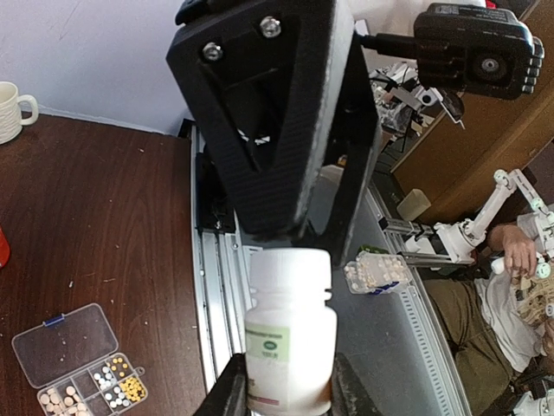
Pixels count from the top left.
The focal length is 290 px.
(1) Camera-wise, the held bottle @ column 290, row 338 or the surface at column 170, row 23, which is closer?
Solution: Closer: the held bottle @ column 290, row 338
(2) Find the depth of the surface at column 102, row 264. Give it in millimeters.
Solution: I'd say 358 millimeters.
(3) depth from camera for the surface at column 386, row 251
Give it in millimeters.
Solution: Depth: 647 millimeters.
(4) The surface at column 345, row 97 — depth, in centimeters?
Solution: Looks like 12 centimeters.
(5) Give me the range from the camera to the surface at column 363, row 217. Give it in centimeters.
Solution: The surface at column 363, row 217 sits about 76 centimeters away.
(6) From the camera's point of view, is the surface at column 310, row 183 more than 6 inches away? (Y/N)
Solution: N.
